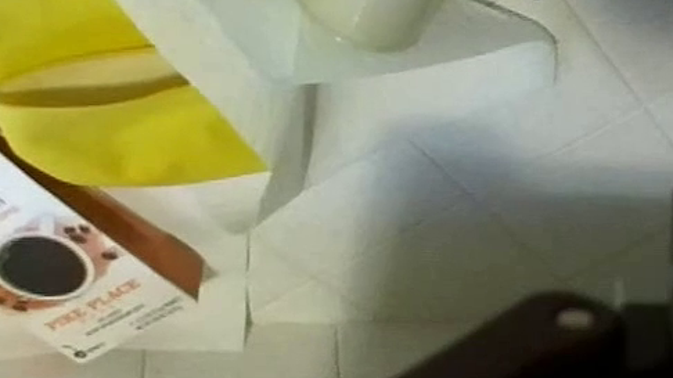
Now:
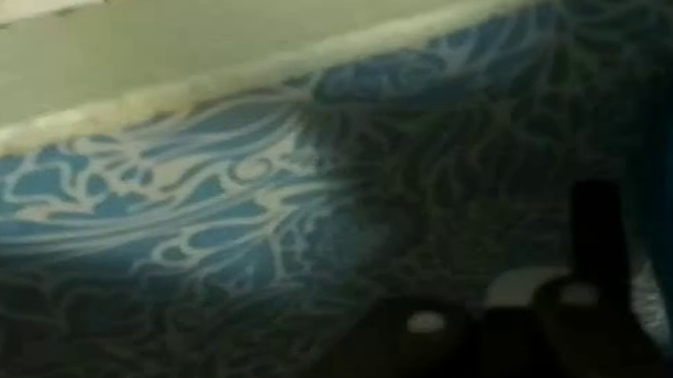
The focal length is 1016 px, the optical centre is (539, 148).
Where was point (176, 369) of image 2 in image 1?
out of view
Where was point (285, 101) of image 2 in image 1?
out of view
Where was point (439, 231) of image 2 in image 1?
out of view
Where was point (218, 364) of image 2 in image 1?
out of view
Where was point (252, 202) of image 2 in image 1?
out of view
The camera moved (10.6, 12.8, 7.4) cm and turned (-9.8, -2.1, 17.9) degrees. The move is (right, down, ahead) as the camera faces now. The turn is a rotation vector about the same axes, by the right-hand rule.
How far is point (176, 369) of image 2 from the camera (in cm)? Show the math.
Same point in image 1: out of view, so can't triangulate
Depth by eye ≈ 18.3 cm
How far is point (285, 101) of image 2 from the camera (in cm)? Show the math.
Same point in image 1: out of view, so can't triangulate
Depth by eye ≈ 14.6 cm
